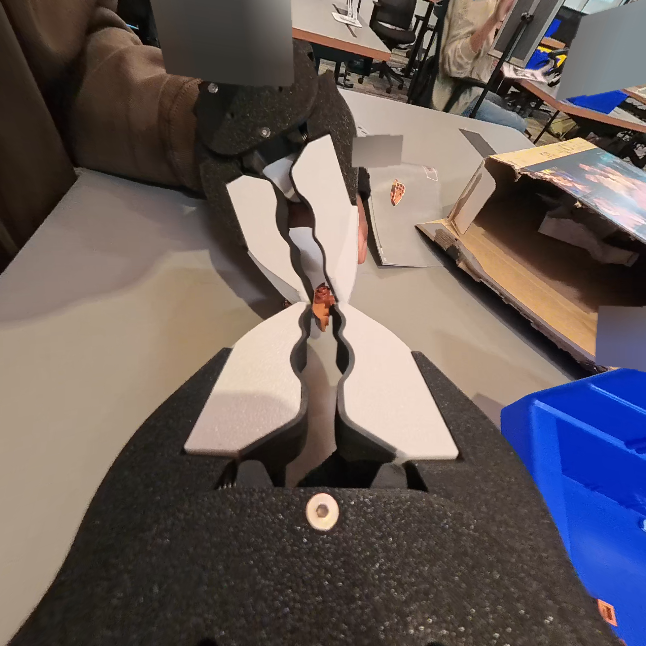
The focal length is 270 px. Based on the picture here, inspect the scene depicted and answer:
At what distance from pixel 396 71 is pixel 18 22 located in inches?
196.35

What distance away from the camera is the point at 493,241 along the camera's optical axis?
1.120ft

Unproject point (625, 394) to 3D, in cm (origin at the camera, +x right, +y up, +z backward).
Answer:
(14.7, -3.5, -13.2)

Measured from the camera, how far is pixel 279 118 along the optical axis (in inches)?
5.83

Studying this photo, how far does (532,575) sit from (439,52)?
97.20 inches

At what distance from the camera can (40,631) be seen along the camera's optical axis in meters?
0.04

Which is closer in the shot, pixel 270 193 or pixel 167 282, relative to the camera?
pixel 270 193

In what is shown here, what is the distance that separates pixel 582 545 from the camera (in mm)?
163

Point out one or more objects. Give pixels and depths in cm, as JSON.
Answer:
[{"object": "torn cardboard box", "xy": [524, 238], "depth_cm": 36.0}, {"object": "brown plate", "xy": [321, 311], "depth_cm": 14.3}, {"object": "grey booklet", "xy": [409, 223], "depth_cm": 31.0}]

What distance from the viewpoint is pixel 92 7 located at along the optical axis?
21.8cm

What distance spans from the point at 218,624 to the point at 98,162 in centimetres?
36.4

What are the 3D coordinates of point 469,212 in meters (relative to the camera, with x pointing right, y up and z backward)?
(0.168, 0.127, -0.310)

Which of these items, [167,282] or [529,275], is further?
[529,275]

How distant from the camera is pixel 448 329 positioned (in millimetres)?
246

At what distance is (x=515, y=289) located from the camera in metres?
0.29

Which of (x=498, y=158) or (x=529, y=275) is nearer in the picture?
(x=498, y=158)

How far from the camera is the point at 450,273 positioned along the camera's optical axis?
0.29m

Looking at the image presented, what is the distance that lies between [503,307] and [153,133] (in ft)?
1.21
